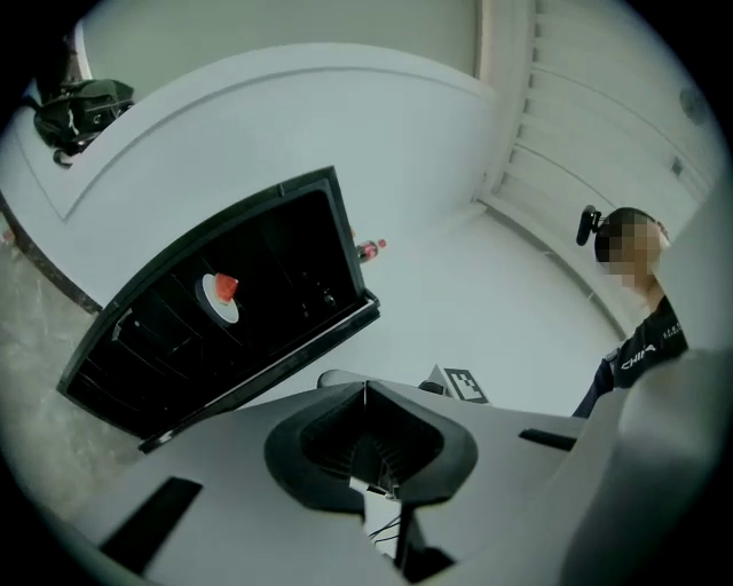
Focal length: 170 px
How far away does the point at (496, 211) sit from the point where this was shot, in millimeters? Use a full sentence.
The point at (496, 211) has a depth from the camera of 1500 mm.
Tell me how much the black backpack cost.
The photo can't show what the backpack cost.
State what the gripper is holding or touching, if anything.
The gripper doesn't appear to be holding anything.
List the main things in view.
Black bin, white plate, red object, bottle, black bag, person, black-and-white marker, white table
